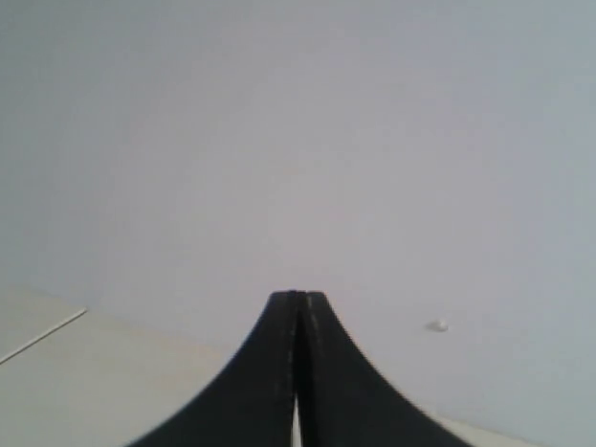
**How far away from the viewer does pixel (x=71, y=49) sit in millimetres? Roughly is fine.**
588 mm.

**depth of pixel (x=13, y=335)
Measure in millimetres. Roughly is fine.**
610 mm.

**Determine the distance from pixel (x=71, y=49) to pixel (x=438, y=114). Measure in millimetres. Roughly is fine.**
458 mm.

